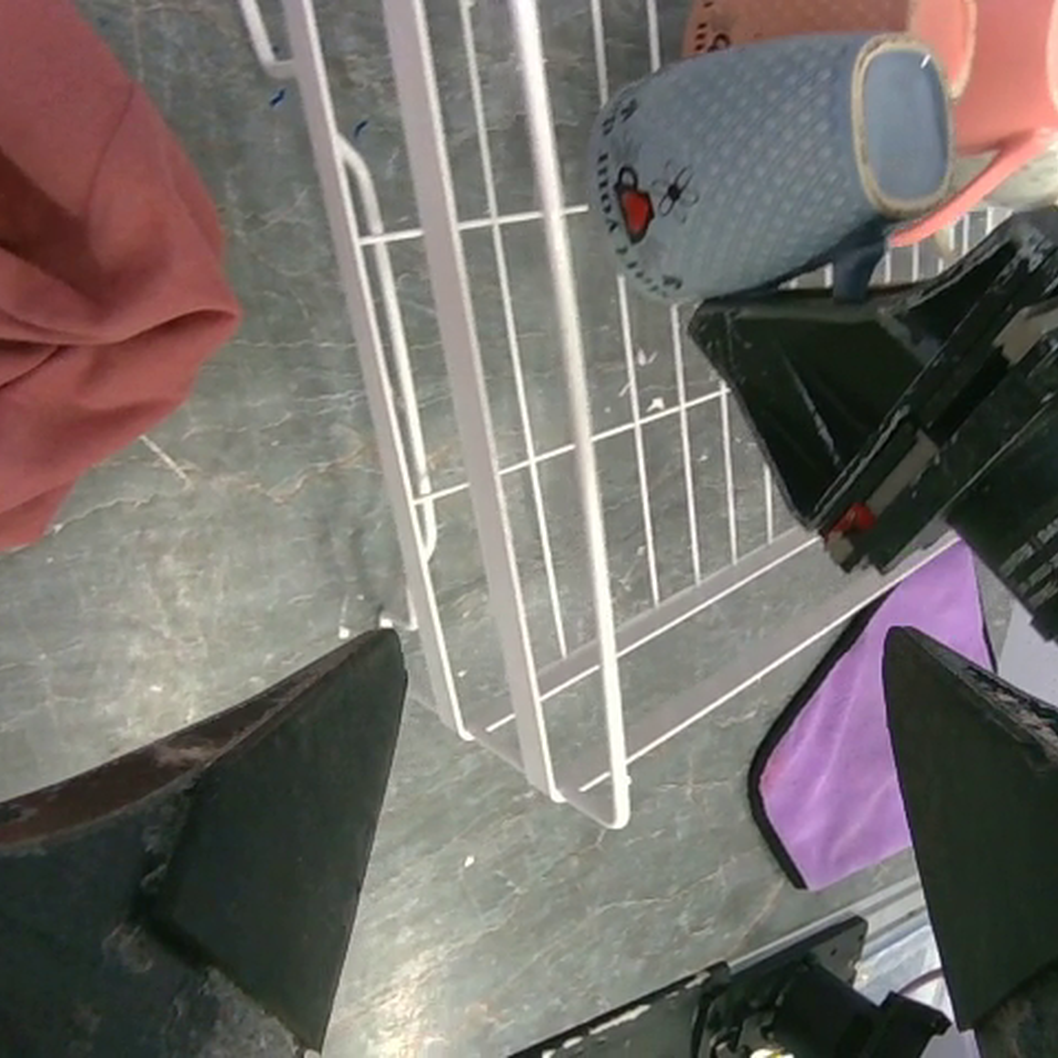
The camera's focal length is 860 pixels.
> Of two statements, 'the light blue mug near (763, 164) is left of the centre' and 'the light blue mug near (763, 164) is right of the centre', which is true, the second or the first?
the second
> If the orange mug near (1043, 60) were knocked directly away from the light blue mug near (763, 164), would it slide toward the right or left edge of the picture?
right
> Suppose the image is cut in two down the middle and only the right piece is saved. Is the orange mug near (1043, 60) in the saved piece?
yes
